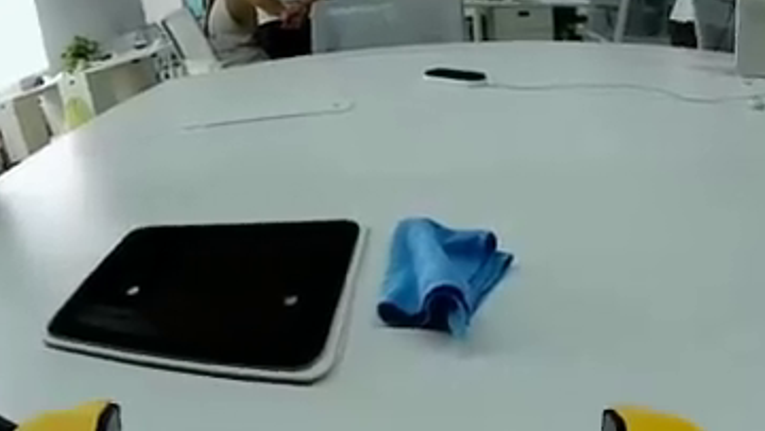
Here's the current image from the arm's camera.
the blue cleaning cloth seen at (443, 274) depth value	23cm
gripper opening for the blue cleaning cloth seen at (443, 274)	7cm
